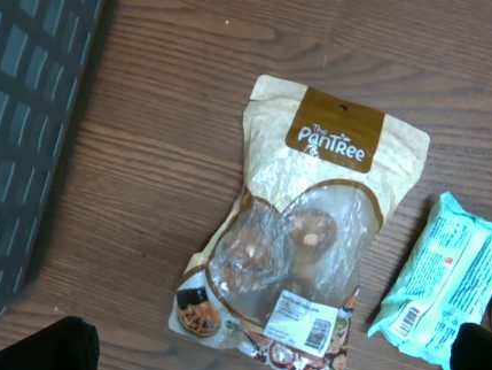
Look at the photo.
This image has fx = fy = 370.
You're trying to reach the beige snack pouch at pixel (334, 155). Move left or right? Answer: Right.
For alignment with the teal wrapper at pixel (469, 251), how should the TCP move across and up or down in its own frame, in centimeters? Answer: 15.2 centimeters to the right, 8.2 centimeters down.
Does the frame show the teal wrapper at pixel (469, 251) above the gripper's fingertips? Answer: Yes.
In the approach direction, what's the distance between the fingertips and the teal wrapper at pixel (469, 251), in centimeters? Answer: 16.9 centimeters.
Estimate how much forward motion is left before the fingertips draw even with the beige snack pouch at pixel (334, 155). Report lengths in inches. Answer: 8.0 inches.
